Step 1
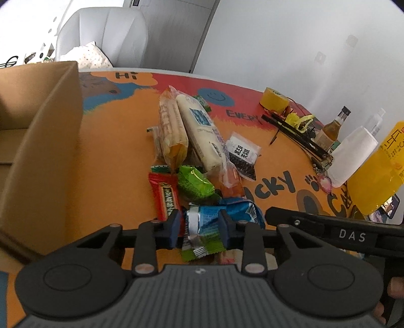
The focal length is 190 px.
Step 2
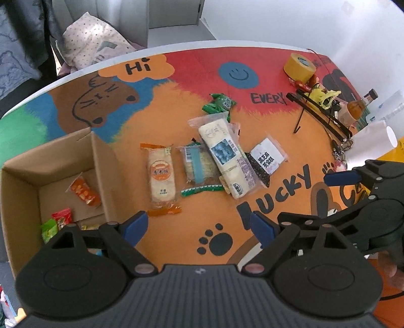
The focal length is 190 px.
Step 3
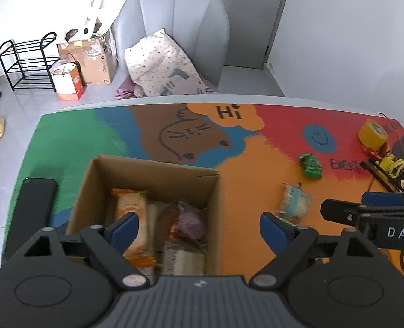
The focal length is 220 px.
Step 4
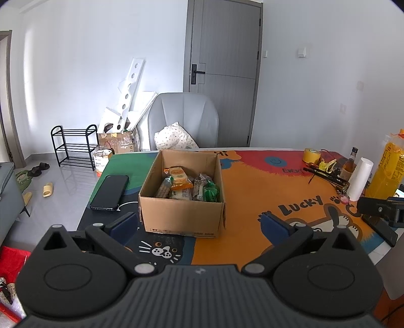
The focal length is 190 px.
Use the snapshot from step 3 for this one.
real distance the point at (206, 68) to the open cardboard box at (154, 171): 78.7 cm
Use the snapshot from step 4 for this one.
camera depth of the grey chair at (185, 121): 127.7 cm
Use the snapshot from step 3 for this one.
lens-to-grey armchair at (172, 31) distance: 84.3 cm
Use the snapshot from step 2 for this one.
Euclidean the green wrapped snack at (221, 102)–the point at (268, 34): 98.2 cm
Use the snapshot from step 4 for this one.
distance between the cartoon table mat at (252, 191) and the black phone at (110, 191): 39.8 cm
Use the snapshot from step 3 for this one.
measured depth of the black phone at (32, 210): 27.8 cm
